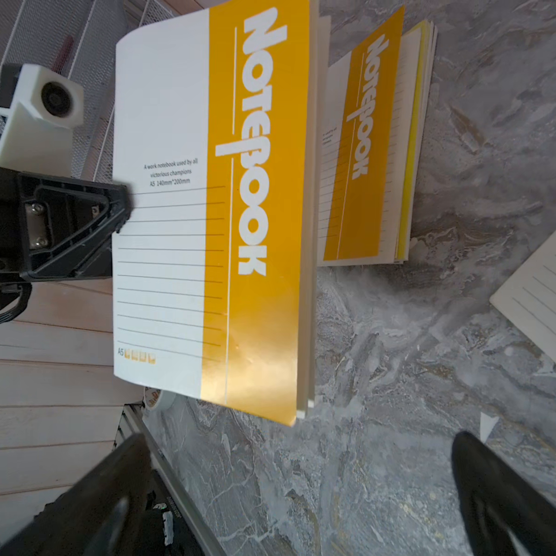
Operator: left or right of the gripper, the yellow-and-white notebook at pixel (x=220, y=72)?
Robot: Left.
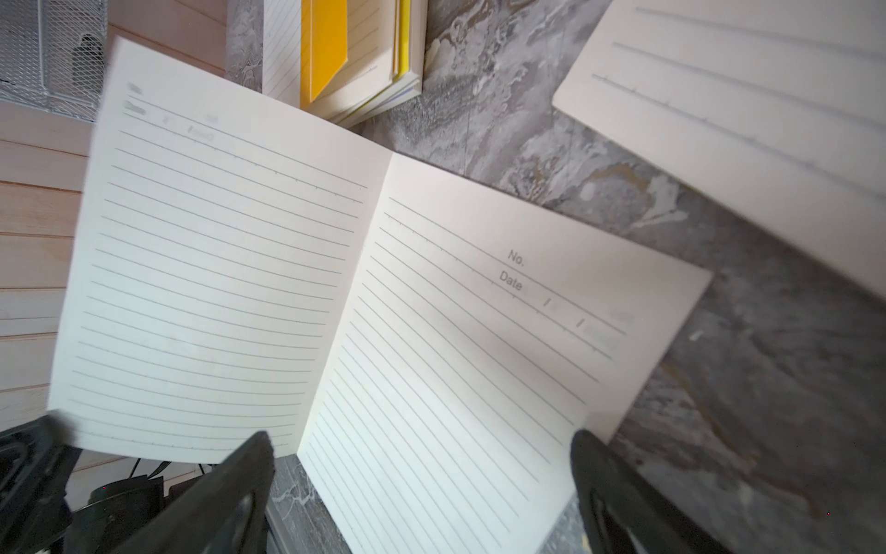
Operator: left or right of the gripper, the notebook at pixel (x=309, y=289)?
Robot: Left.
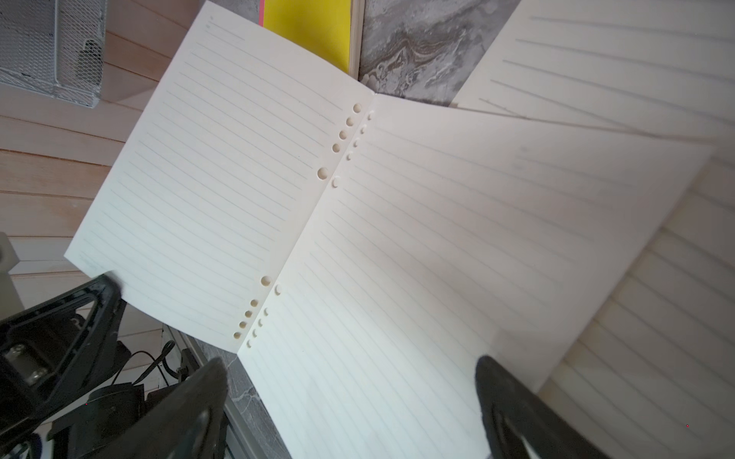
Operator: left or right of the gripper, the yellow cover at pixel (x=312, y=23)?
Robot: Left.
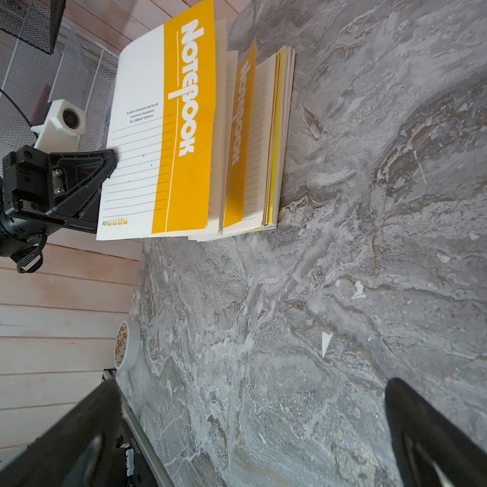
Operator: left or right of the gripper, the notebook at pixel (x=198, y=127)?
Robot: Left.
